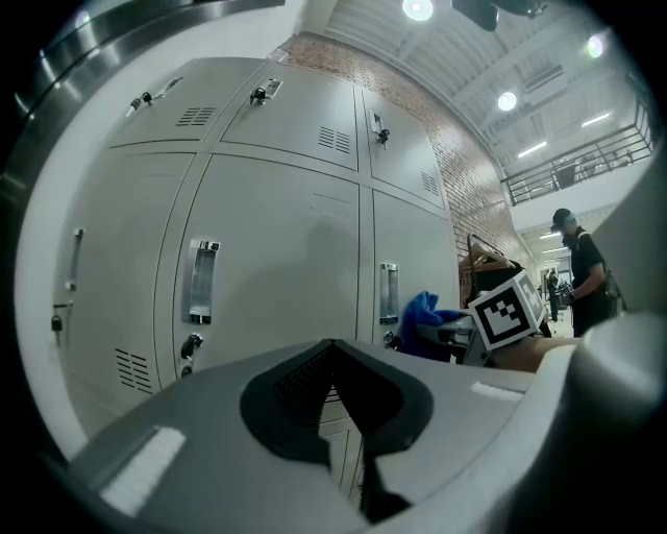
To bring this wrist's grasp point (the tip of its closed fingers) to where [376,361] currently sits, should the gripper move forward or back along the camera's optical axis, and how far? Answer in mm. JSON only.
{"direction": "back", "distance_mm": 37}

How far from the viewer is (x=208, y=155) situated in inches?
7.23

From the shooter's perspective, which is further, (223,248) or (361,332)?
(361,332)

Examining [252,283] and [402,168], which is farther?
[402,168]

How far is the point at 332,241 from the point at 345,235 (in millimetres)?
25

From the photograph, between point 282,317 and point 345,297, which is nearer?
point 282,317

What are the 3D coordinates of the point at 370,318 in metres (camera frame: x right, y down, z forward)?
(0.060, 0.087, 0.247)

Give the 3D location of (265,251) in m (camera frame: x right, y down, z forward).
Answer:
(-0.093, -0.018, 0.203)

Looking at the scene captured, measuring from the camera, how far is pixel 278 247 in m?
0.211

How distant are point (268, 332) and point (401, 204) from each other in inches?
13.49

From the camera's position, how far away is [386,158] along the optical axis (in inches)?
12.73

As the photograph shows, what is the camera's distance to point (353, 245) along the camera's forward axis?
9.98 inches

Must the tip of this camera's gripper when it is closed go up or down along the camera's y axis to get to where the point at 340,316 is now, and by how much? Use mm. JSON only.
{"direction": "down", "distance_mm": 23}

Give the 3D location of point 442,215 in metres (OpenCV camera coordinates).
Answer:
(0.300, -0.138, 0.373)

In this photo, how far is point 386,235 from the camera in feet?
0.926

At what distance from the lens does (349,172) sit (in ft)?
0.900

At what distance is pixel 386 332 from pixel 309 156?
33.9cm

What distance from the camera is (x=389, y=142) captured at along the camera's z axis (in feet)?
1.123

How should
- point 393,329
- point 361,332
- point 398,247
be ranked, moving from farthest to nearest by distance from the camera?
point 398,247, point 393,329, point 361,332

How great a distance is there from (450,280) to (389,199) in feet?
0.839

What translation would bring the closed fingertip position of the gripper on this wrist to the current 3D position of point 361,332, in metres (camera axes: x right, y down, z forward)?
(0.036, 0.053, 0.128)

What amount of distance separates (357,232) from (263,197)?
16.0 centimetres

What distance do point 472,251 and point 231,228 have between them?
1.223m

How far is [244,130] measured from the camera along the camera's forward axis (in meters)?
0.209

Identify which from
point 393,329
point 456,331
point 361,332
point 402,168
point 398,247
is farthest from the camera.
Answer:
point 402,168

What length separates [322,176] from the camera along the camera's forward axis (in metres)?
0.251

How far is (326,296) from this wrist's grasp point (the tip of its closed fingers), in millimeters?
117
